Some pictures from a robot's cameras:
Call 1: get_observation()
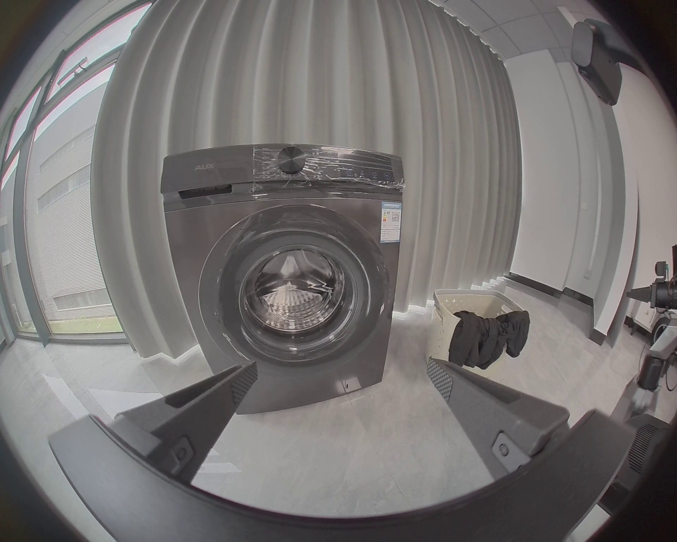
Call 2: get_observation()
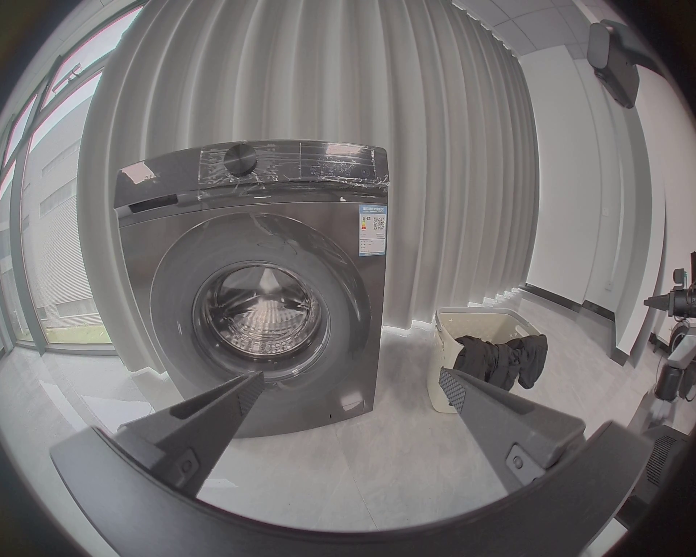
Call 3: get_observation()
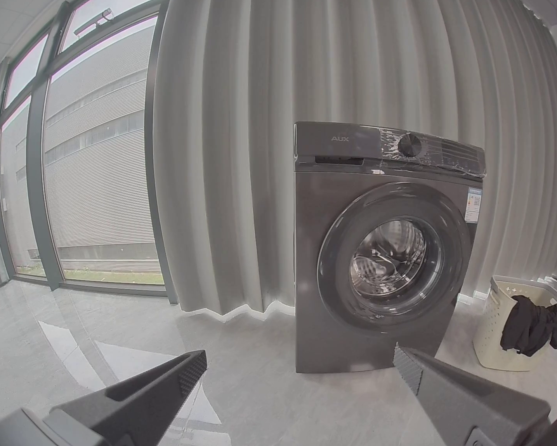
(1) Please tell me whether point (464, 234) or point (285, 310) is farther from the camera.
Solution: Point (285, 310).
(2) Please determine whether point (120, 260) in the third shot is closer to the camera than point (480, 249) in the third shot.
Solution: No.
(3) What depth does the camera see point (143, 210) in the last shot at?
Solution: About 47.4 inches.
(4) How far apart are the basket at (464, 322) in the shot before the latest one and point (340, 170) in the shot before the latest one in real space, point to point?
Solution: About 29.1 inches.
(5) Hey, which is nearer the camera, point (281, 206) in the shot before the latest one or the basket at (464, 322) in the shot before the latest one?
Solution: Point (281, 206) in the shot before the latest one.
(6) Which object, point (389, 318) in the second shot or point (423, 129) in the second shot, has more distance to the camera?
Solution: Point (389, 318) in the second shot.
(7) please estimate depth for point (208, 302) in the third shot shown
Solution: About 41.7 inches.
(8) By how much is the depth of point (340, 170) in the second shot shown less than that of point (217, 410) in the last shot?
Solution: 6.2 inches.
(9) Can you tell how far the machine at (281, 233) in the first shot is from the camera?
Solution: About 14.7 inches.
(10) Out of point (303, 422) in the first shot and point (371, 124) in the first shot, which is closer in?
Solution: Point (303, 422) in the first shot.
